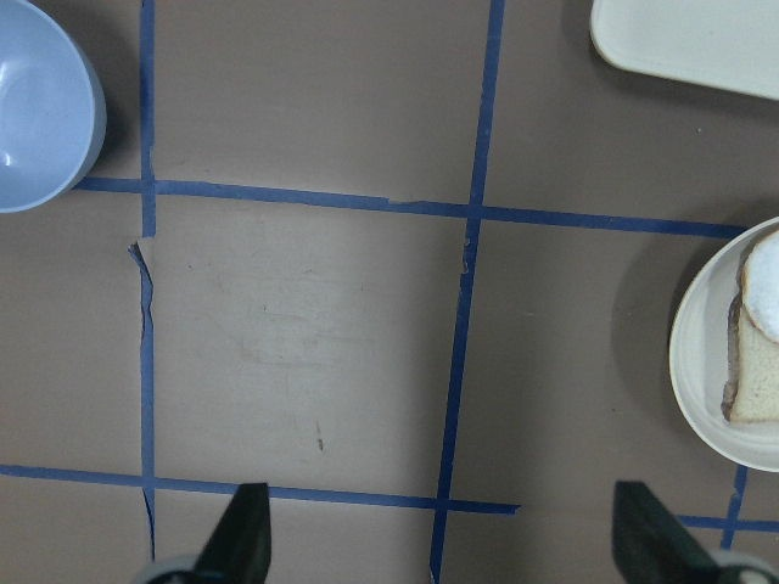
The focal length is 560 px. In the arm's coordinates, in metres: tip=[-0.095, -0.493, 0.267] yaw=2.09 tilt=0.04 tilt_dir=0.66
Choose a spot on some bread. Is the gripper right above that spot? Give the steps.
Bread: pixel (750, 400)
Spot straight below the gripper: (409, 316)
Error right in the image ≈ 0.256 m
Error up in the image ≈ -0.069 m
Image right, in the arm's axes = (cos(yaw), sin(yaw)) = (cos(2.09), sin(2.09)) = (-0.496, 0.868)
Image up, in the arm's axes = (-sin(yaw), cos(yaw)) = (-0.868, -0.496)
Move = error right · image right + error up · image up = 0.256 · (-0.496, 0.868) + (-0.069) · (-0.868, -0.496) = (-0.067, 0.256) m
New position = tip + move = (-0.095, -0.493) + (-0.067, 0.256) = (-0.162, -0.237) m
Distance to move = √((-0.067)² + 0.256²) = 0.265 m
Lined up (within 0.02 m)? 0.265 ≥ 0.02, so no
